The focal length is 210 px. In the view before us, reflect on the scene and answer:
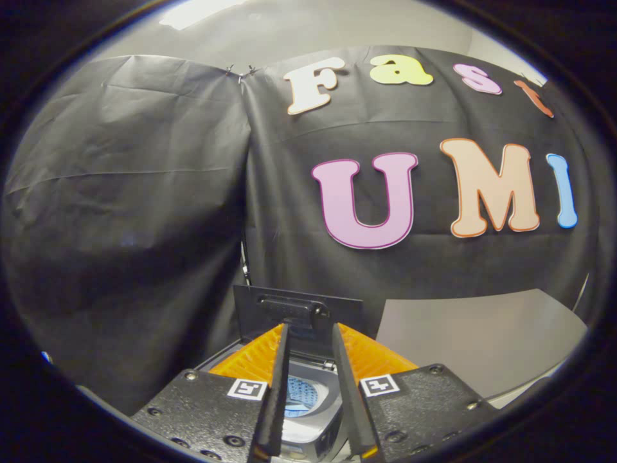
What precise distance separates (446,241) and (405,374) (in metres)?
0.524

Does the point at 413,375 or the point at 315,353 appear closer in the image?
the point at 413,375

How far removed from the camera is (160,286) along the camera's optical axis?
45.2 centimetres

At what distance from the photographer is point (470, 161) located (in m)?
0.407

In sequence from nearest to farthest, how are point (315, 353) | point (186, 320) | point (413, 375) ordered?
point (413, 375) → point (315, 353) → point (186, 320)

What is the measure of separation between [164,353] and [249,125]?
0.930 m

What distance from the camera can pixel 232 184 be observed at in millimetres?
648

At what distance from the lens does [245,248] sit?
0.701 m

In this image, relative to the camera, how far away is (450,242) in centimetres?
46.6

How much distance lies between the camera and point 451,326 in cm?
27.2

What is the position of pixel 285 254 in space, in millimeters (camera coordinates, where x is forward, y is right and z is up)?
(692, -76, -86)

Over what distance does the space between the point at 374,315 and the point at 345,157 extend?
1.804ft

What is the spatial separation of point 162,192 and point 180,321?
42.2cm

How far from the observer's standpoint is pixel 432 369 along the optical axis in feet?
0.195

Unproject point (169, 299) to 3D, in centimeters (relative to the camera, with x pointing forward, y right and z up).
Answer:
(46.3, -38.6, -21.1)

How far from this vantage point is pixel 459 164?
0.424m

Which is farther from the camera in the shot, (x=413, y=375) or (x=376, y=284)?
(x=376, y=284)
